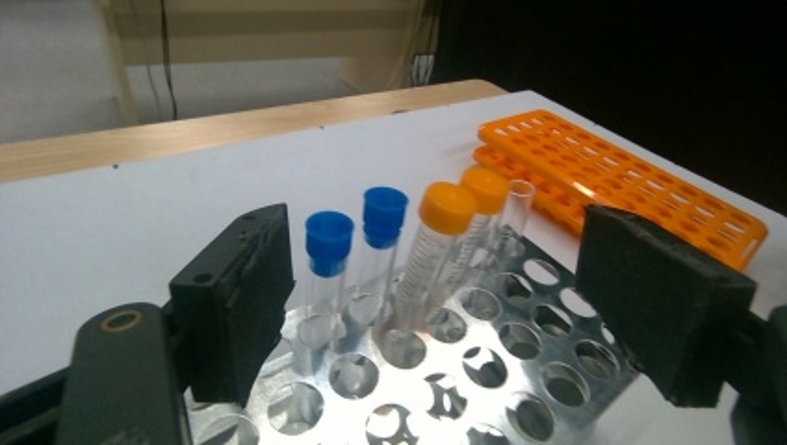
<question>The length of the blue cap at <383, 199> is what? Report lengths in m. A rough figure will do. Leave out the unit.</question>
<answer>0.02</answer>
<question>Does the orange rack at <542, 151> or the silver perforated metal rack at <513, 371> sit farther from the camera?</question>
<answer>orange rack</answer>
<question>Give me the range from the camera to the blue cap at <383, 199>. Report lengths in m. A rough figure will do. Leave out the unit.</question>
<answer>0.14</answer>
